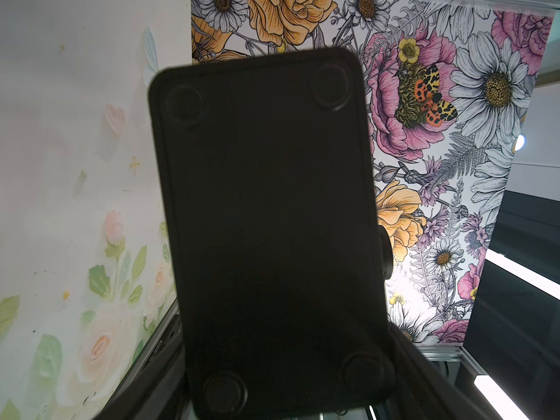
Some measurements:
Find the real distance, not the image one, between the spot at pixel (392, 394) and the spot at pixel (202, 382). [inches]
2.5 inches
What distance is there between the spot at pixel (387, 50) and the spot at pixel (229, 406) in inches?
30.5 inches
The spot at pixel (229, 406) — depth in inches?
3.1 inches
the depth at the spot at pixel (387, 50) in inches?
24.1 inches
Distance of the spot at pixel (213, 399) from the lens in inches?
3.1 inches
